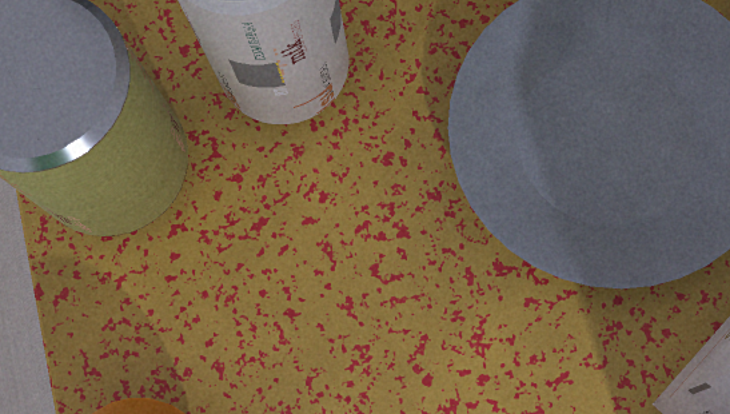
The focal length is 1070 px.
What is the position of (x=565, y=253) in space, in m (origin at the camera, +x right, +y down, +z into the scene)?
(0.089, 0.020, 0.472)

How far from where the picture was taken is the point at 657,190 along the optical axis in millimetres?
489

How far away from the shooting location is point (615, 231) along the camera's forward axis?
1.585 ft

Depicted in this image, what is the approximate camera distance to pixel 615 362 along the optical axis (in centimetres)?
47.4

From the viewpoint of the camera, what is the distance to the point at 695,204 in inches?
18.95

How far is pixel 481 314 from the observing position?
0.48 meters

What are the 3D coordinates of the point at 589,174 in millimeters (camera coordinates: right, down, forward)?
(103, -15, 493)

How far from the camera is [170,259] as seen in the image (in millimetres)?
498

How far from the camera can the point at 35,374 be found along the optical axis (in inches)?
46.03

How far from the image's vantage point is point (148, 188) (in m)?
0.47

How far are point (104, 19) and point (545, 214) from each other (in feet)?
0.69

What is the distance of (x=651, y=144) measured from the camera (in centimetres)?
49.5

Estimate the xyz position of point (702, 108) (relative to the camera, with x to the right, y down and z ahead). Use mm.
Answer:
(157, -45, 495)
